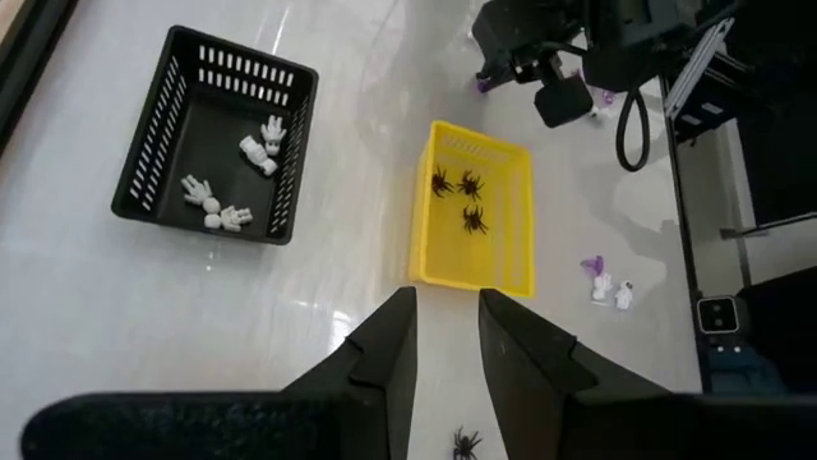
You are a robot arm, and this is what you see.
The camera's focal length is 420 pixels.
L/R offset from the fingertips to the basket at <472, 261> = Right 5 cm
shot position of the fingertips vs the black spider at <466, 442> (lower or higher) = Higher
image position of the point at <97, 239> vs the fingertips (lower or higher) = Higher
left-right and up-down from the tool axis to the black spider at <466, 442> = Right 4 cm; down 24 cm
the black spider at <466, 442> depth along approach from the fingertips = 18 cm
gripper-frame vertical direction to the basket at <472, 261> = Down
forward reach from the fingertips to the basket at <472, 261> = 29 cm
